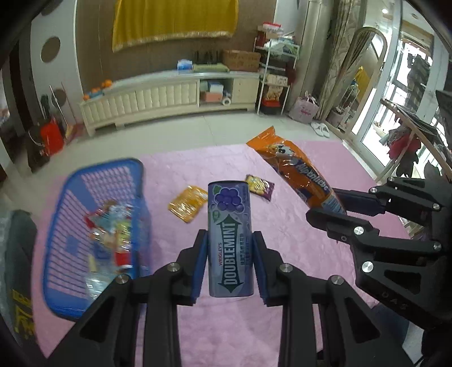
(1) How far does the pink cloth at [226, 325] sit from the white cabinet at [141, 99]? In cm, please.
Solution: 152.2 cm
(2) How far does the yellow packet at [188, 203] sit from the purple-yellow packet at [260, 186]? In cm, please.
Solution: 16.7 cm
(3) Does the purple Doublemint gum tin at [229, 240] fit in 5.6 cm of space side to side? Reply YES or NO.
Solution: YES
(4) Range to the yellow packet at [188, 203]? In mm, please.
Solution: 354 mm
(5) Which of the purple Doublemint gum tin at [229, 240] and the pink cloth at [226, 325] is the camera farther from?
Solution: the pink cloth
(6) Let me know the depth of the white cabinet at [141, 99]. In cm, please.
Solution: 115.8 cm
